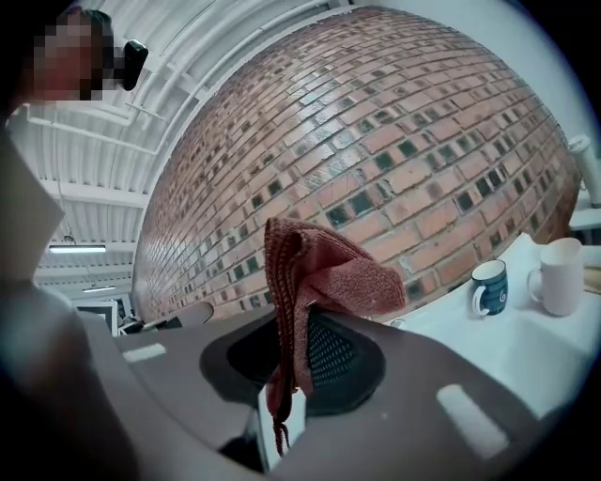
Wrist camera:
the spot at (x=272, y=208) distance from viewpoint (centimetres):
43.4
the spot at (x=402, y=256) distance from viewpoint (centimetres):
29.0
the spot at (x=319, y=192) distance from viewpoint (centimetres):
37.3
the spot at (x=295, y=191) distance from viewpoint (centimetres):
40.3
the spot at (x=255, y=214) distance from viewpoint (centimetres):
46.2
